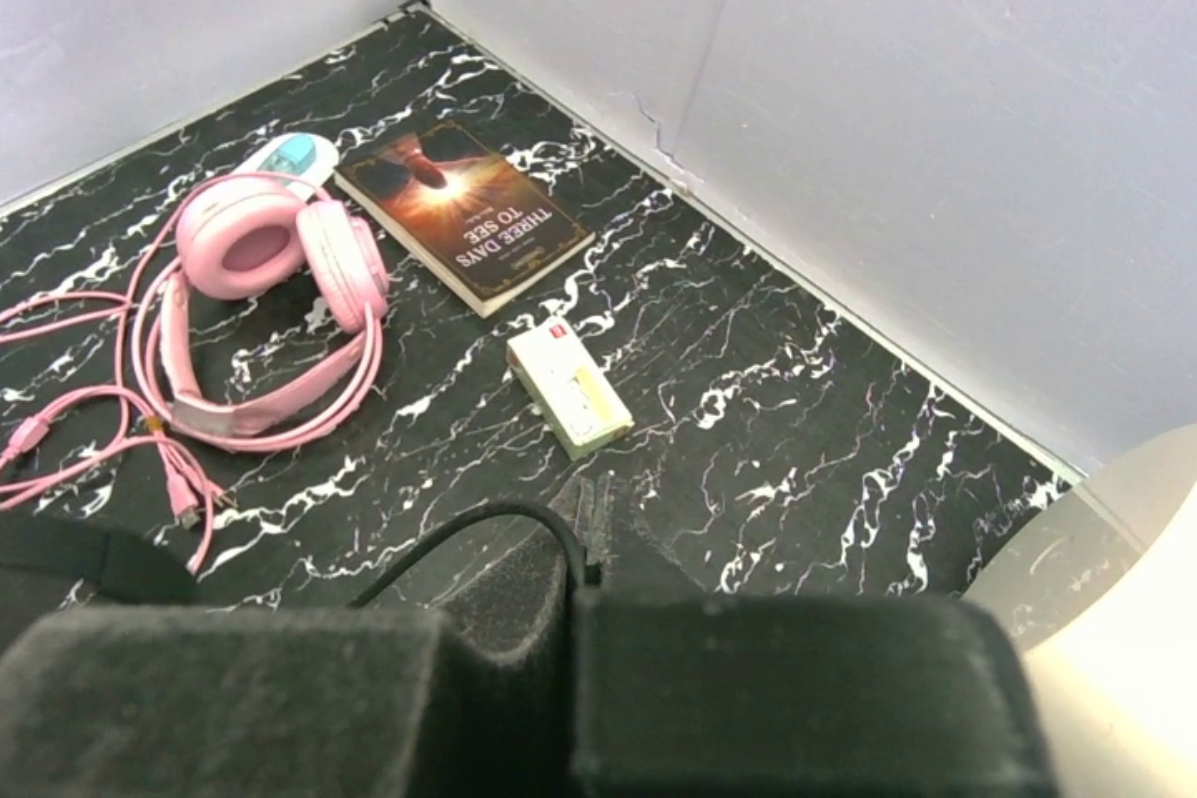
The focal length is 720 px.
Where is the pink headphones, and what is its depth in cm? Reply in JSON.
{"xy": [251, 231], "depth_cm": 55.8}
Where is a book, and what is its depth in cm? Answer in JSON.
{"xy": [467, 211], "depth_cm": 68.7}
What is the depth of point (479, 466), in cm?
58.0
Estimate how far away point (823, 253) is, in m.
0.722
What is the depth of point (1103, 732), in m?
0.374
